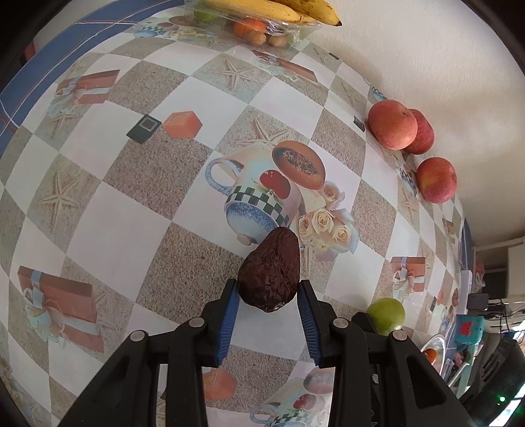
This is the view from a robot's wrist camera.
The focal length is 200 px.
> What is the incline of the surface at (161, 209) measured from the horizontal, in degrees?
0
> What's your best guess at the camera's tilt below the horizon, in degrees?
67
